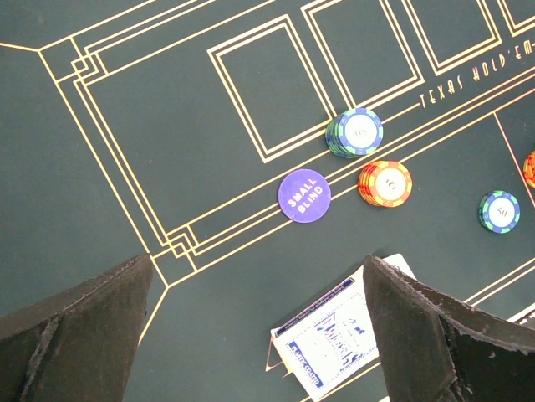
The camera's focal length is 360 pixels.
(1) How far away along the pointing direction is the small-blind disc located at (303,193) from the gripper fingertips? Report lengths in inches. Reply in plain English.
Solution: Along the tool axis, the small-blind disc located at (303,193) sits beyond the tool tip by 5.4 in.
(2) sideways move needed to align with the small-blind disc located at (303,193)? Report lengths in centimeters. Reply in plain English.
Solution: The side-to-side move that centers the gripper on the small-blind disc located at (303,193) is 3.2 cm right.
